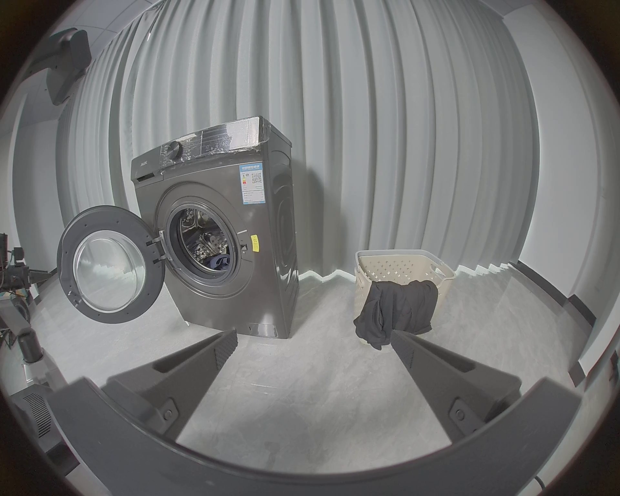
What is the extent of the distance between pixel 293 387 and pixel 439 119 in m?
1.607

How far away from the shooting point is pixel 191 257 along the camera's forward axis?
656 millimetres

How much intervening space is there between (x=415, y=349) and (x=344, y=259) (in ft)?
3.694

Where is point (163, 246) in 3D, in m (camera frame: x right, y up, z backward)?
(-0.611, 0.003, -0.561)

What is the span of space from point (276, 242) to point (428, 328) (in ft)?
2.112

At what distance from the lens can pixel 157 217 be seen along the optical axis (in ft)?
1.688

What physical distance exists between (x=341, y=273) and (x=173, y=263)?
40.36 inches

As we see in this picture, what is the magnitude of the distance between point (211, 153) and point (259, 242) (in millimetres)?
301

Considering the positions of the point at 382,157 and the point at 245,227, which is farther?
the point at 382,157

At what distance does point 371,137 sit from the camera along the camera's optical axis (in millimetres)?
788

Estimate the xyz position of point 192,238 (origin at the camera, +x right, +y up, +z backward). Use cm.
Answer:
(-62.4, 5.0, -77.3)

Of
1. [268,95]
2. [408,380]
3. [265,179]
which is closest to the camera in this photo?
[265,179]

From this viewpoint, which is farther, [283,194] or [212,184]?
[283,194]

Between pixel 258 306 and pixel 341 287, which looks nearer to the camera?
pixel 258 306

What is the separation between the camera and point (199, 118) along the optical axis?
2.547 feet

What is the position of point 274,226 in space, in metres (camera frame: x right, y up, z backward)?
(-0.110, 0.064, -0.510)

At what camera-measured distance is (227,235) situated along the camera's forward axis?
0.510m

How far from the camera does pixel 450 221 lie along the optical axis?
101.1cm

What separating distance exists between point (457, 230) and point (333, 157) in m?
1.045

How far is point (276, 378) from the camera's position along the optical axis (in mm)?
541

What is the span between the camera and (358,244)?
41.80 inches

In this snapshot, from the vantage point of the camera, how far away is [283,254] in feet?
2.093

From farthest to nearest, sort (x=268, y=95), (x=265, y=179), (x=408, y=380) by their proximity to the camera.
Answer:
(x=268, y=95) > (x=408, y=380) > (x=265, y=179)
